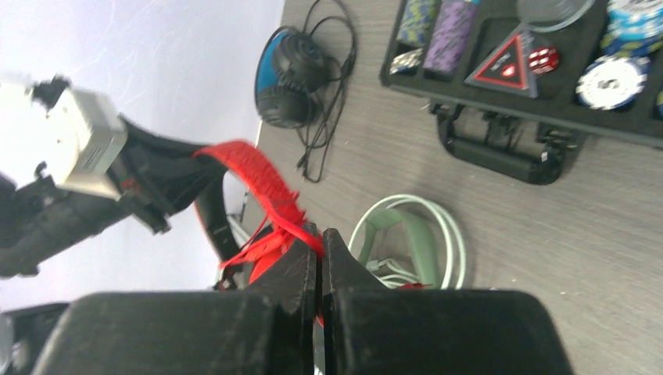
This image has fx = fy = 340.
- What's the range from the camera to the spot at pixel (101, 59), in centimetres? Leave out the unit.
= 62.4
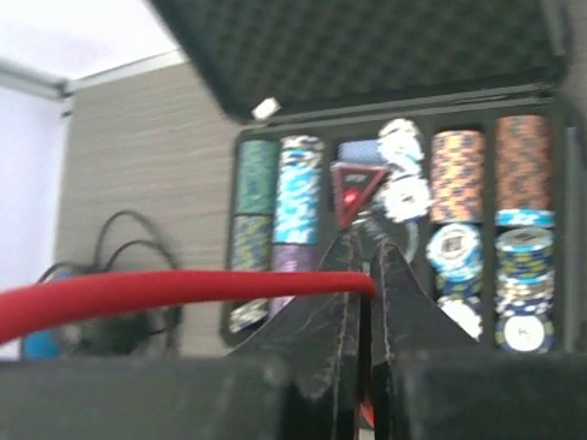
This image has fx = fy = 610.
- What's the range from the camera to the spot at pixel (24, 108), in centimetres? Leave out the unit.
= 94.8
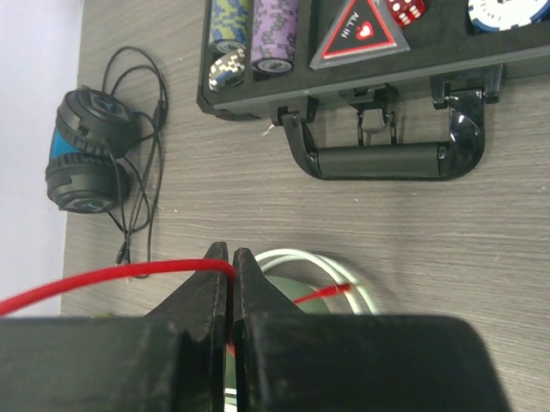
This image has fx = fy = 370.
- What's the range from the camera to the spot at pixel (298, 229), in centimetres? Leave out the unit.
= 33.8
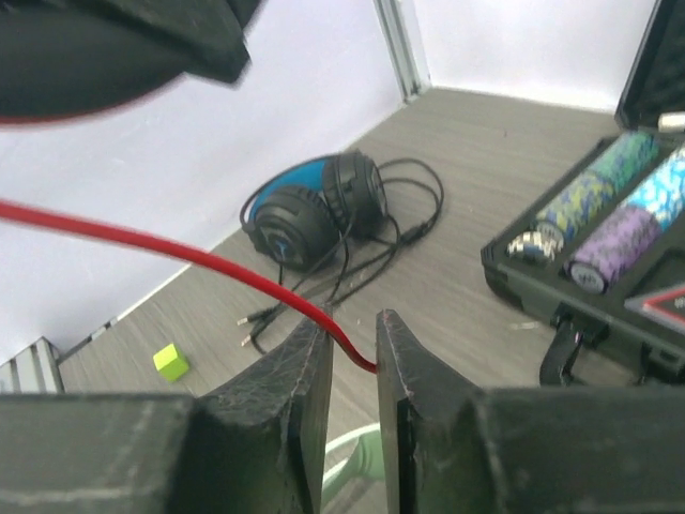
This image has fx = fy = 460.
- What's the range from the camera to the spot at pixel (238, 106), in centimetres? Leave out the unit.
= 70.4
